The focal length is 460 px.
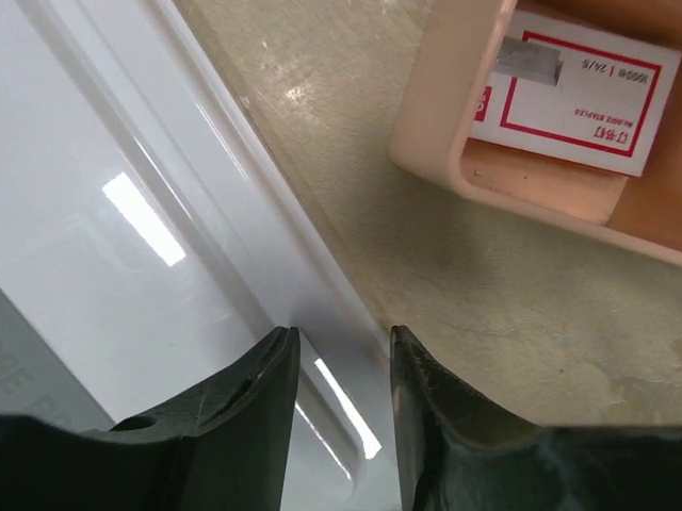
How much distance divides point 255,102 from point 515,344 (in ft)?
0.409

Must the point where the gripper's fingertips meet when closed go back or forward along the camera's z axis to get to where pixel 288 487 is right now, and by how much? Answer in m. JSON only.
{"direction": "forward", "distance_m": 0.020}

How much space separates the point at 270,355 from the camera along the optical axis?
114 mm

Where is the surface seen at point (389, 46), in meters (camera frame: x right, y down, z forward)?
(0.015, -0.066, 0.144)

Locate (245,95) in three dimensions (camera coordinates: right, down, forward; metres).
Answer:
(-0.030, -0.051, 0.147)

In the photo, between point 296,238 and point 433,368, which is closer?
point 433,368

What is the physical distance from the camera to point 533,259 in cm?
15.9

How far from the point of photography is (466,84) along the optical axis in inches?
2.56

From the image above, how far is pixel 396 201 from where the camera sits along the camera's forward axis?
0.155 meters

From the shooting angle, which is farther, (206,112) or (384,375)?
(384,375)

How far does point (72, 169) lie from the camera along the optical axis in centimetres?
14.2

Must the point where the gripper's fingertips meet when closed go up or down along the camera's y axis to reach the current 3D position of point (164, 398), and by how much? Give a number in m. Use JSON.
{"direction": "down", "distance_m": 0.023}

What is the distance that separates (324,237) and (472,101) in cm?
10.0

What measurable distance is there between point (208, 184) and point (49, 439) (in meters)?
0.115

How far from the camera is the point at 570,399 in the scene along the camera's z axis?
17.2 cm

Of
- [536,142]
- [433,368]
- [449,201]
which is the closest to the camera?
[433,368]

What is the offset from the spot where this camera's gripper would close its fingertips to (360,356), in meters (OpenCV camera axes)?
(0.006, 0.009, 0.011)

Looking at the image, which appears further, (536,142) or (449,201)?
(449,201)

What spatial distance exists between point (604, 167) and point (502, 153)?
31 mm

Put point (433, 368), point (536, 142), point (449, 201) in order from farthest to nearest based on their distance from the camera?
1. point (449, 201)
2. point (536, 142)
3. point (433, 368)

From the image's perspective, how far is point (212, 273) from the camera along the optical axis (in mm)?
151

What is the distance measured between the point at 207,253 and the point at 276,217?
0.025 metres

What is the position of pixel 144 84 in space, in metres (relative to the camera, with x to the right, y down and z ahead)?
(-0.058, -0.050, 0.138)

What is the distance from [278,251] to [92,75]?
0.074 meters

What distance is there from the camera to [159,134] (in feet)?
0.463

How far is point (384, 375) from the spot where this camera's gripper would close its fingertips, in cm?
2.5

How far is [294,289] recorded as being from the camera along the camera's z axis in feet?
0.502
